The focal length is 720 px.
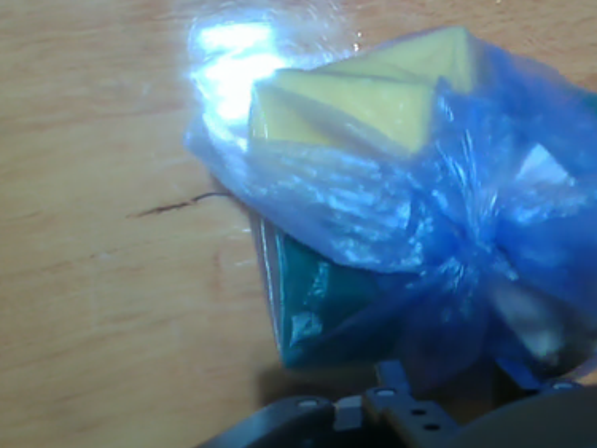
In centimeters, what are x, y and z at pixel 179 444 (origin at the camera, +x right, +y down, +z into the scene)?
(-7.3, 13.4, 44.7)

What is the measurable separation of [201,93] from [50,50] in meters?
0.091

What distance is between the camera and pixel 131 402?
17.49 inches

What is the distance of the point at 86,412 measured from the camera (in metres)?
0.444

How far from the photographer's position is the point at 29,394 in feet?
1.452

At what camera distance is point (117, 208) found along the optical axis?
43.6 centimetres

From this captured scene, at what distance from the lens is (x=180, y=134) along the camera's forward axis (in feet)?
1.422

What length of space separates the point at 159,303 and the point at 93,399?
7.0 centimetres

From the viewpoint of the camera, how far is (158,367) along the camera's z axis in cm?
44.3

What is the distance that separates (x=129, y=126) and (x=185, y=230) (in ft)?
0.229

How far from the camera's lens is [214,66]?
1.415 feet

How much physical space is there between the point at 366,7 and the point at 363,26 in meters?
0.011

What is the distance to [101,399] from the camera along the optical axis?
444 millimetres

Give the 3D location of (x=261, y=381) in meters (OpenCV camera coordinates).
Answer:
(-0.022, 0.097, 0.445)

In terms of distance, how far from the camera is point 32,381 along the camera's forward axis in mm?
442

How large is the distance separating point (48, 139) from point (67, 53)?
0.052 metres

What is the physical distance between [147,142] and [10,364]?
0.156 m

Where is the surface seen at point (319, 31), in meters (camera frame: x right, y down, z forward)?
(0.012, -0.116, 0.431)
